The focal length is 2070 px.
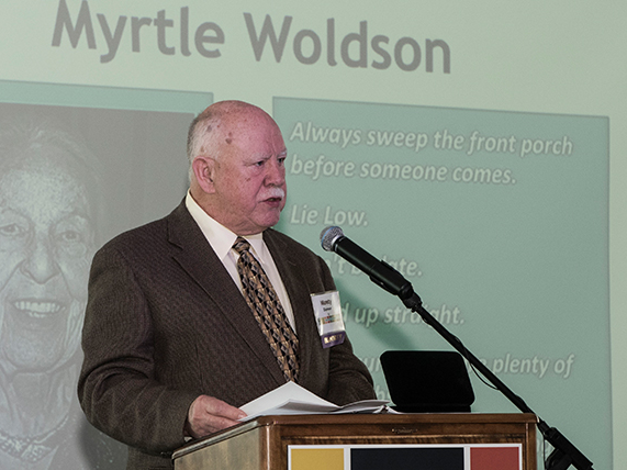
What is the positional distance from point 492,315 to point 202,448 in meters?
3.68

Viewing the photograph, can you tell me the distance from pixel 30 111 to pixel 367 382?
5.77 feet

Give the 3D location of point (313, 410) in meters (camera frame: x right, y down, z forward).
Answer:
(0.00, 0.36, 4.19)

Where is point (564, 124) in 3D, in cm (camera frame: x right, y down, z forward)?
(101, -44, 827)

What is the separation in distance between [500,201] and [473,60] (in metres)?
0.57

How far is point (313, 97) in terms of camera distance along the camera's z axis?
7680 millimetres

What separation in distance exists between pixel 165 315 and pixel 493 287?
2824 mm

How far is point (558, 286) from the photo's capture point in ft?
26.5

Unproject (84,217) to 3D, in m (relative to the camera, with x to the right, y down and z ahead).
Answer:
(-0.79, -0.06, 7.09)

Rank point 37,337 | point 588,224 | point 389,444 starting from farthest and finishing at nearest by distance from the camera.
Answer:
point 588,224 > point 37,337 > point 389,444

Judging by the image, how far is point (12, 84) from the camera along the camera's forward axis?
275 inches

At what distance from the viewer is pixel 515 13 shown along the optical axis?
27.2 feet

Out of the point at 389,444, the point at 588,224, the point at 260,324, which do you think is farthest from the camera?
the point at 588,224

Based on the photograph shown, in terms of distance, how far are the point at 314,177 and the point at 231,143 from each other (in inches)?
70.5

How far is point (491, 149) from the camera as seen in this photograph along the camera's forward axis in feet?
26.5

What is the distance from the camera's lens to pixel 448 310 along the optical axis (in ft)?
25.7

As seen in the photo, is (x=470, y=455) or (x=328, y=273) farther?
(x=328, y=273)

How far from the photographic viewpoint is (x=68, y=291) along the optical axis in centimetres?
700

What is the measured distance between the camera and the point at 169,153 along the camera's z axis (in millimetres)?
7298

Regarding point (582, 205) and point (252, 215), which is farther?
point (582, 205)

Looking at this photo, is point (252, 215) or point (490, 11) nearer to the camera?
point (252, 215)

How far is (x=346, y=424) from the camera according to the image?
3.94m

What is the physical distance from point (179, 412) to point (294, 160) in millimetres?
3015
